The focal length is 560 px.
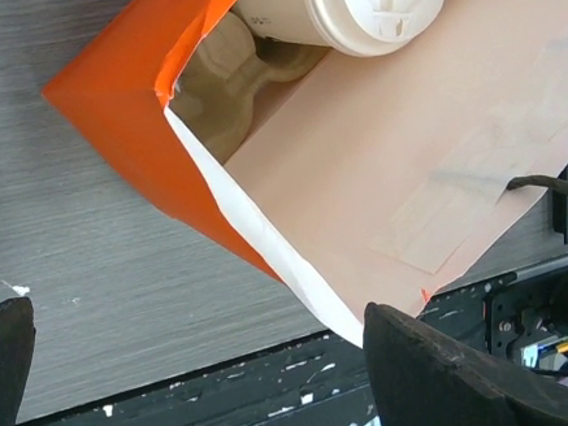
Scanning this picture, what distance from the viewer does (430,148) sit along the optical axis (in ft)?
0.81

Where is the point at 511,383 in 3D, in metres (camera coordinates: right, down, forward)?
(0.036, 0.027, 0.093)

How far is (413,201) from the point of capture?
0.751 ft

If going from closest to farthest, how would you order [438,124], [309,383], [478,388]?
[478,388] < [438,124] < [309,383]

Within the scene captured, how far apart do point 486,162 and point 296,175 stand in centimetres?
10.9

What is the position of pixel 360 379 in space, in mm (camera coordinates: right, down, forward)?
(70, 155, 526)

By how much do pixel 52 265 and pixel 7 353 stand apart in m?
0.27

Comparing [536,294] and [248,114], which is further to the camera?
[536,294]

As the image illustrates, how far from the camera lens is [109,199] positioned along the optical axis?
1.273 feet

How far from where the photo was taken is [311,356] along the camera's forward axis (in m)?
0.49

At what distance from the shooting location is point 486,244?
0.627ft

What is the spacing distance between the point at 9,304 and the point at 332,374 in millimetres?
415

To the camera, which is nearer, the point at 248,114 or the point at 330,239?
the point at 330,239

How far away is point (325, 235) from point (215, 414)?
27.2 cm

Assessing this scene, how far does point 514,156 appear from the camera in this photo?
0.21m

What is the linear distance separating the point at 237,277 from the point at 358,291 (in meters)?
0.25

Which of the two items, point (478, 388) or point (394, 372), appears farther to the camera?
point (394, 372)

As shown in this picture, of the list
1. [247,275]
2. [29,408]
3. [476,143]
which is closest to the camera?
[476,143]

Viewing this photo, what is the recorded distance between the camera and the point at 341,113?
0.32m

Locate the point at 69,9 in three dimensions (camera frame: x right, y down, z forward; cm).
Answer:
(-13.9, -13.2, 35.5)

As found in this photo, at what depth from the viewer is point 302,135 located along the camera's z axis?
0.34 metres

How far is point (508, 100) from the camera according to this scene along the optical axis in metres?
0.24

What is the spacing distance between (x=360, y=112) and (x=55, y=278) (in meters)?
0.23
